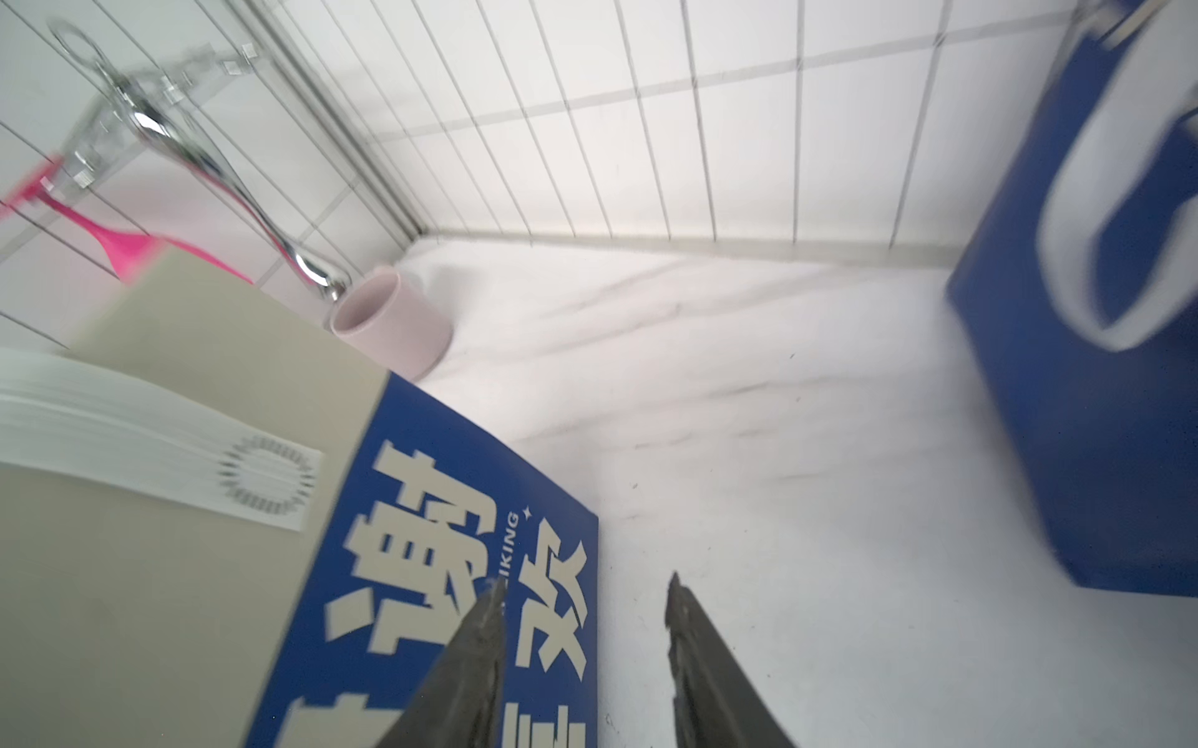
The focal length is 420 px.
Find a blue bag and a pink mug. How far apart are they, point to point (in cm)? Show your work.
Blue bag: at (1075, 278), depth ~ 17.3 cm
Pink mug: at (384, 318), depth ~ 42.2 cm
Gap in the image plane ~ 40.4 cm
Depth gap = 42.2 - 17.3 = 24.9 cm
Total distance = sqrt(gap in the image plane**2 + depth gap**2) = sqrt(40.4**2 + 24.9**2) = 47.5 cm
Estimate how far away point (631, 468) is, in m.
0.32
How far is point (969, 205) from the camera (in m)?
0.31
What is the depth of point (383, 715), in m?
0.14
